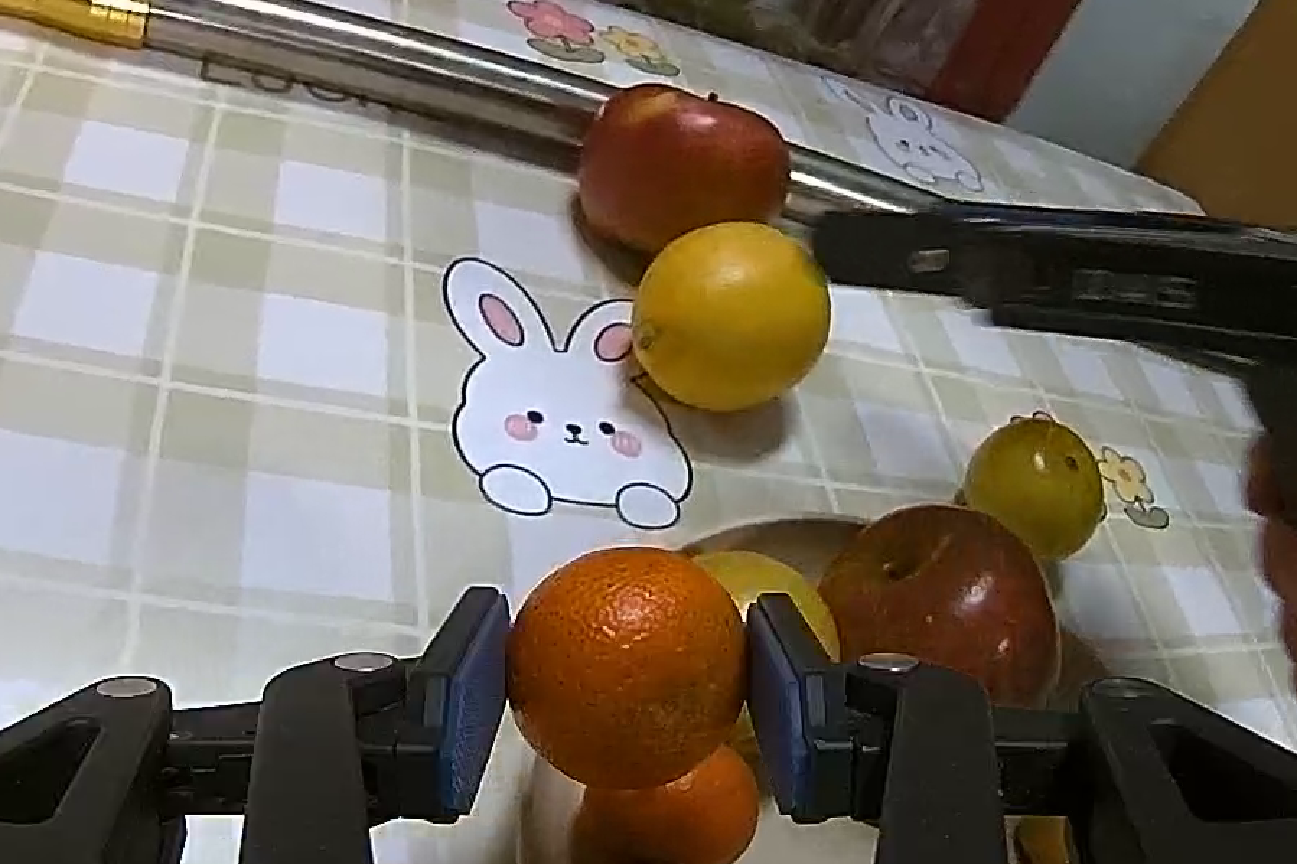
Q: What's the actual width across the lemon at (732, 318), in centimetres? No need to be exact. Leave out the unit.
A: 6
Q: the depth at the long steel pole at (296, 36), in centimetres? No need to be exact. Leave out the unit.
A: 34
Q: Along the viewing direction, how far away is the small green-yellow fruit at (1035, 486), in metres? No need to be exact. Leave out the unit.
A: 0.32
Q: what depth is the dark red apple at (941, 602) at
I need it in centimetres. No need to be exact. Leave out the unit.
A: 23
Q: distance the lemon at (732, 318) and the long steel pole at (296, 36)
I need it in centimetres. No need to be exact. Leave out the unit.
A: 18
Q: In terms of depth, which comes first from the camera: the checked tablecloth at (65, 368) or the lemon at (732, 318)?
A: checked tablecloth
